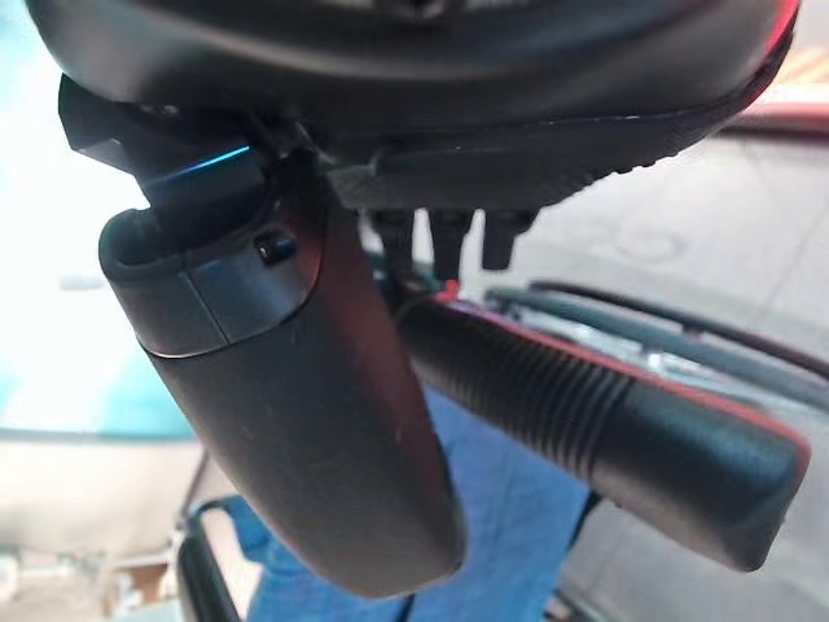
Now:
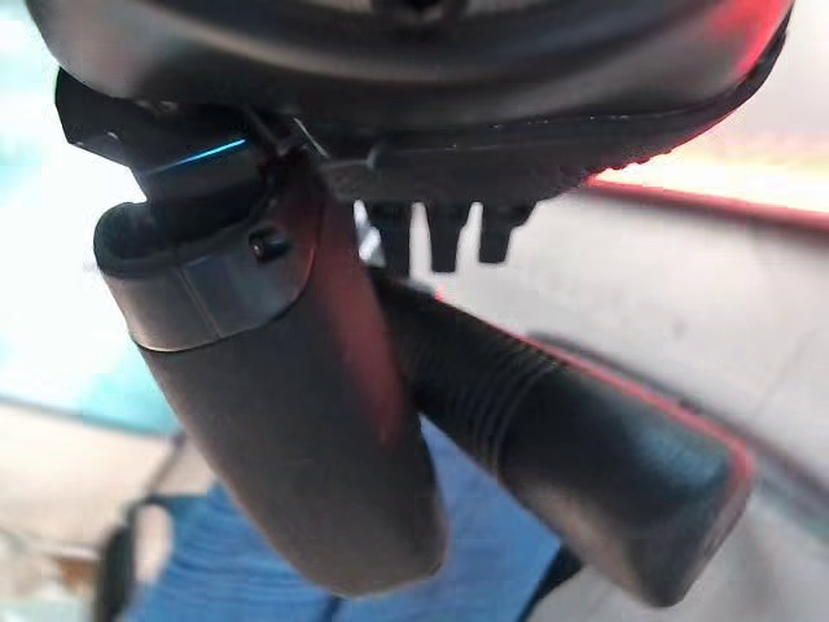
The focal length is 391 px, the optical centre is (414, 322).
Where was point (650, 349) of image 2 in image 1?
[652, 275]
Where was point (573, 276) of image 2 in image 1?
[564, 214]
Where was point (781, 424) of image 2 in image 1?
[787, 326]
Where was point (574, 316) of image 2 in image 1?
[572, 255]
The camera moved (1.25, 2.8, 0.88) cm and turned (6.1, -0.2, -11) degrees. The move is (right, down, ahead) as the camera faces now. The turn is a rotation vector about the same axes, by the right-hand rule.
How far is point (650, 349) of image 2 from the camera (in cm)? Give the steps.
In image 1: (652, 275)
Lens distortion: small
Without the rotation = (652, 275) rotated by (-6.1, 0.2, 11) degrees = (654, 363)
Disparity in y = 363 − 349 = 14 px
Pixels from centre = 363 − 322 = 41 px
Depth = (focal length × move down − pixels from centre × move ahead) / disparity = (391 × 2.8 − 41 × 0.88) / 14 = (1094.8 − 36.08) / 14 = 1058.72 / 14 = 75.6 cm
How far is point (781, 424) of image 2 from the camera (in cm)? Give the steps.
In image 1: (787, 326)
Lens distortion: small
Without the rotation = (787, 326) rotated by (-6.1, 0.2, 11) degrees = (784, 441)
Disparity in y = 441 − 424 = 17 px
Pixels from centre = 441 − 322 = 119 px
Depth = (focal length × move down − pixels from centre × move ahead) / disparity = (391 × 2.8 − 119 × 0.88) / 17 = (1094.8 − 104.72) / 17 = 990.08 / 17 = 58.2 cm
